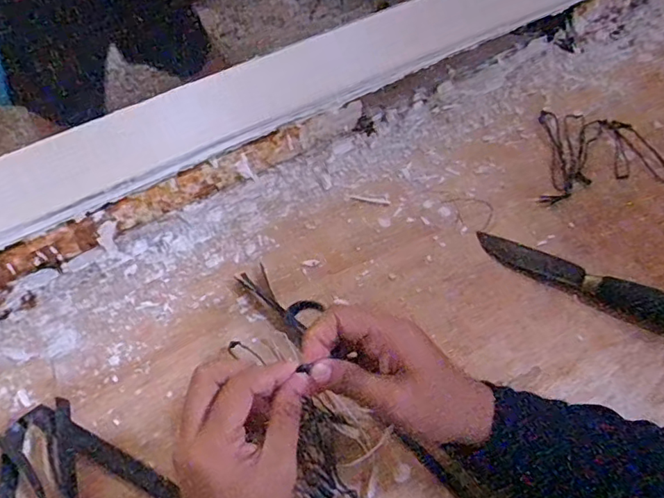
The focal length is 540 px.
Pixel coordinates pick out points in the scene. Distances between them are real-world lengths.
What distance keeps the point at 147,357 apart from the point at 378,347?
0.813 feet

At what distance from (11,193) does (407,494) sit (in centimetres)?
50.5

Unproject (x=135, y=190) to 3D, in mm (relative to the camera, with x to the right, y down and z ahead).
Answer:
(-191, -57, 531)

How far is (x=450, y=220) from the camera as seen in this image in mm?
550

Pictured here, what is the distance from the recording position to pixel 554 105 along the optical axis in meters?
0.646

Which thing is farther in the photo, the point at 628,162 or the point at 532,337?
the point at 628,162

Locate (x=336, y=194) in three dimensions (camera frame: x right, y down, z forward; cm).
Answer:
(0.5, -5.9, 58.0)

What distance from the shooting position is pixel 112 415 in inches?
17.28

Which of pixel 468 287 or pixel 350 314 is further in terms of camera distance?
pixel 468 287

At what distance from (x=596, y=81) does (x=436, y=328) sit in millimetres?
432

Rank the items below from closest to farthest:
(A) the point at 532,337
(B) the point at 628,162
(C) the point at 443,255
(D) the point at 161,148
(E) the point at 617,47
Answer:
(A) the point at 532,337 → (C) the point at 443,255 → (B) the point at 628,162 → (D) the point at 161,148 → (E) the point at 617,47

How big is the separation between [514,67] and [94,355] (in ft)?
1.960

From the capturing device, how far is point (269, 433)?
0.299 metres

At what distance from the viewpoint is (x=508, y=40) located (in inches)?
27.92

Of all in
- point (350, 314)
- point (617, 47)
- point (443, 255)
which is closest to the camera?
point (350, 314)

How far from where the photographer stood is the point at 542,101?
0.651 meters

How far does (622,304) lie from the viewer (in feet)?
1.526

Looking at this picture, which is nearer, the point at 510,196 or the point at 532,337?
the point at 532,337

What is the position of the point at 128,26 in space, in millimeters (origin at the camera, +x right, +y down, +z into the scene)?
(-407, -446, 1099)

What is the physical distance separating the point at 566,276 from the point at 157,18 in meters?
1.006

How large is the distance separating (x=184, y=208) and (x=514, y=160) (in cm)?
36.7

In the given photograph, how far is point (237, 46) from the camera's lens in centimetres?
206.1

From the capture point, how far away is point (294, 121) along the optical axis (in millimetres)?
578
